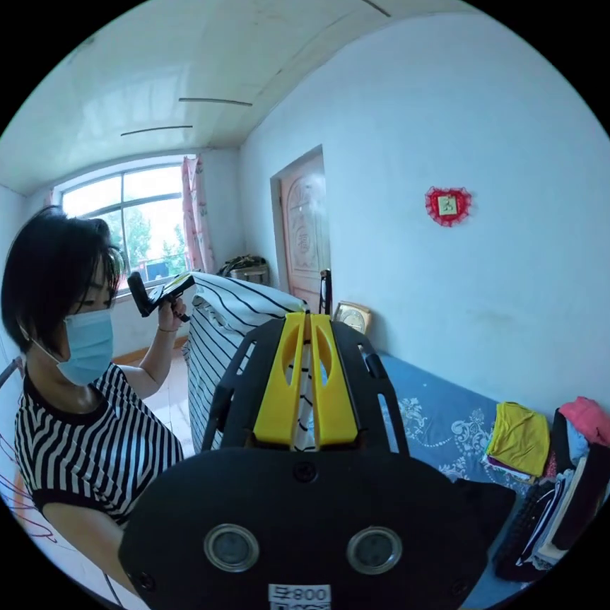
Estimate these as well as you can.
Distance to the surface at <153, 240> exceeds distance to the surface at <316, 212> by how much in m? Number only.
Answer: 0.73
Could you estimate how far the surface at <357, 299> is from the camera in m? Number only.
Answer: 1.70
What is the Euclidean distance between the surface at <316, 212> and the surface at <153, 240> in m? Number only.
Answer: 2.81
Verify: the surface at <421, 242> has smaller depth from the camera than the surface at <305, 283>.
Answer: Yes.
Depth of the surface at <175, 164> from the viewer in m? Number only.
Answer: 2.59
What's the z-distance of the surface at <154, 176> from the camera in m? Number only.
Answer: 2.46
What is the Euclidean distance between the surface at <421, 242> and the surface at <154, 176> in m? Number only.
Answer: 4.09
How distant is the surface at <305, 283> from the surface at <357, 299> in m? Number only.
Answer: 0.92
